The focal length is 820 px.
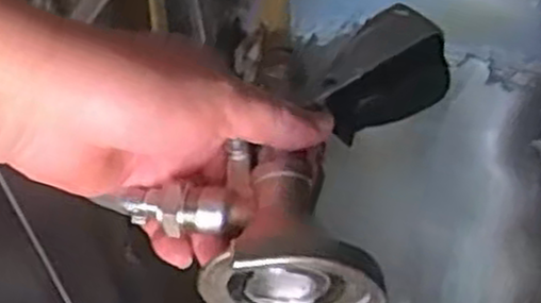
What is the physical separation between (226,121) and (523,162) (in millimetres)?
808

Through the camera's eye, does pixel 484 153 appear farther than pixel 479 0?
No

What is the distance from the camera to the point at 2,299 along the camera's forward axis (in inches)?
20.09

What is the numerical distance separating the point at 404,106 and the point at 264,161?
9.2 centimetres

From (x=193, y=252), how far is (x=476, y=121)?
0.819 meters

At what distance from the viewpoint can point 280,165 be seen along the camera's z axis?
0.336 metres

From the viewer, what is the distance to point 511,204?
0.997 metres

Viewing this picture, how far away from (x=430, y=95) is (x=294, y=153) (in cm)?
9.4

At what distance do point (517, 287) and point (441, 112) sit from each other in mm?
307

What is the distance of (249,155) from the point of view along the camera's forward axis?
1.092ft

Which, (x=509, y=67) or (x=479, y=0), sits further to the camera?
(x=479, y=0)

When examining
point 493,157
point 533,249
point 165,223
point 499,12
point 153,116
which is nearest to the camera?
point 153,116

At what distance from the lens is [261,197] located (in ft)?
1.129

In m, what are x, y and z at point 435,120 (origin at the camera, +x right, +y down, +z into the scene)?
(0.233, -0.044, 1.163)

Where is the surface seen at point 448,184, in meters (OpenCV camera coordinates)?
(0.234, 0.043, 1.078)

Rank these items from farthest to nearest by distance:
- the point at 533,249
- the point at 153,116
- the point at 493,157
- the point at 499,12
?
the point at 499,12 > the point at 493,157 > the point at 533,249 > the point at 153,116

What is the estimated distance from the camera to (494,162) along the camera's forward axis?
1083 millimetres

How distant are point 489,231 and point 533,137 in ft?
0.545

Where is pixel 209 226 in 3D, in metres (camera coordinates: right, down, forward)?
(-0.028, 0.034, 0.371)

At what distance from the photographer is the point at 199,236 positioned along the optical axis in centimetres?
37.6

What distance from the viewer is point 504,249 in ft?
3.155

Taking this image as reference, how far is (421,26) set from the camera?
393mm
